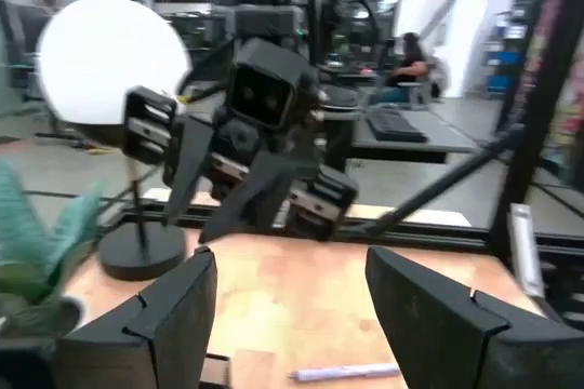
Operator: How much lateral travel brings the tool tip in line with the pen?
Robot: 5 inches right
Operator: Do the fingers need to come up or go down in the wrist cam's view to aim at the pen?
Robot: Down
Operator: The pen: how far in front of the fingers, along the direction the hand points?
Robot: 9 inches
